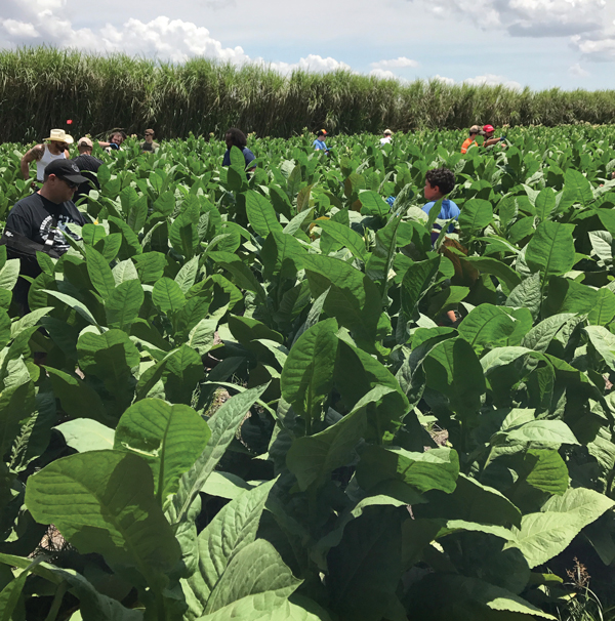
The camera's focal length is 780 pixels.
Quick question, how long is the black baseball cap in feet? Answer: Roughly 0.9 feet
how far away is the black baseball cap from the camera in this shot
Answer in feet. Answer: Roughly 16.1 feet
